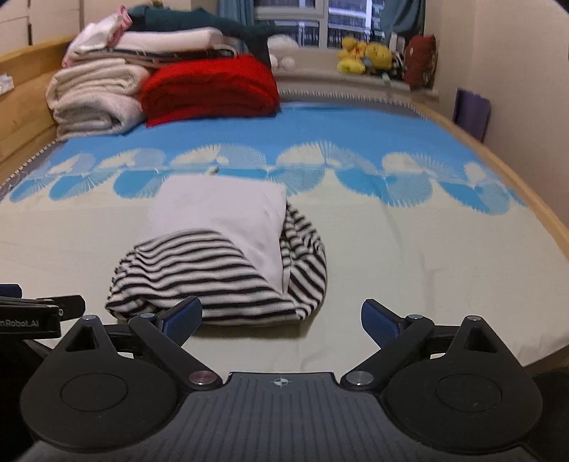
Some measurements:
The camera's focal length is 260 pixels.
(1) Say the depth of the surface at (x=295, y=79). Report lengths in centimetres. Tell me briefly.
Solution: Its depth is about 132.0 cm.
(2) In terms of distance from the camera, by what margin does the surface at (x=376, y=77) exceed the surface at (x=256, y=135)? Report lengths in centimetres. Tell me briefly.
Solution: 46.0 cm.
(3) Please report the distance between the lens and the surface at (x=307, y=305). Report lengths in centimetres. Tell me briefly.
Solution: I'd estimate 32.8 cm.
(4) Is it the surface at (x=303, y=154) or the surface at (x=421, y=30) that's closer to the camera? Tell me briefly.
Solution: The closer one is the surface at (x=303, y=154).
